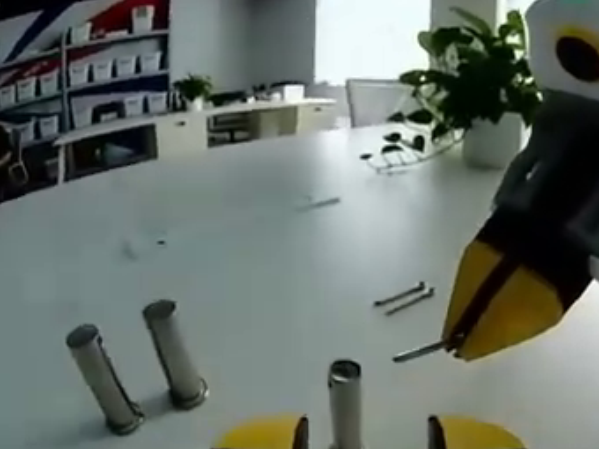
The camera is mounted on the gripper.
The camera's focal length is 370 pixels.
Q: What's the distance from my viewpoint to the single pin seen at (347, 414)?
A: 139 mm.
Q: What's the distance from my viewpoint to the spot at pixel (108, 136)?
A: 4327 mm.
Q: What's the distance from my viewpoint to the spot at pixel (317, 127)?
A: 3389 mm.
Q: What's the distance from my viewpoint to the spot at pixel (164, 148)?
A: 2681 mm.
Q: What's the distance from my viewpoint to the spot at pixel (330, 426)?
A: 179 mm.
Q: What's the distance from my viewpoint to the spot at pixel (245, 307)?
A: 295 mm.
